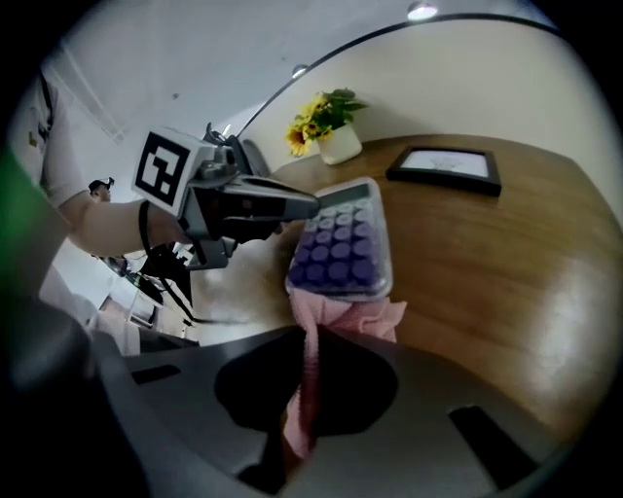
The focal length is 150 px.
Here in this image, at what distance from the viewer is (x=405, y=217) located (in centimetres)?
14.7

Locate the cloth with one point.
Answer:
(335,316)

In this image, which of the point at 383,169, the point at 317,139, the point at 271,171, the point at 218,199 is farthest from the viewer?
the point at 271,171

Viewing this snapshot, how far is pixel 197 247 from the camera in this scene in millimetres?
139

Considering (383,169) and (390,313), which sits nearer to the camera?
(390,313)

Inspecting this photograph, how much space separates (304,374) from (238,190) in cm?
16.7

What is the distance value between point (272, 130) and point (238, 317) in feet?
2.353

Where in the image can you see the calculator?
(341,247)

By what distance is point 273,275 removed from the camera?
19.0 centimetres

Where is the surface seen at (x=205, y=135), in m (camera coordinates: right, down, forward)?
(-0.605, -0.654, 0.585)

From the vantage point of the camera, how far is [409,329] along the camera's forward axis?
0.282 ft

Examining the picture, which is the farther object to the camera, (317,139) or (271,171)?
(271,171)

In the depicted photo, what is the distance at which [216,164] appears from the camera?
0.118 metres

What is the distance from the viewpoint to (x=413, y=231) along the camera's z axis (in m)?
0.132

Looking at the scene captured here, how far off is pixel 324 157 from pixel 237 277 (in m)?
0.353

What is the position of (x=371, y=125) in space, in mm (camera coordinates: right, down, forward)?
(162, -352, 320)

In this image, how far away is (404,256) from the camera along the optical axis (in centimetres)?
12.2

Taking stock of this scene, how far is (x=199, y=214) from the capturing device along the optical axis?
4.12 inches

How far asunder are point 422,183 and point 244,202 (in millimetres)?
226
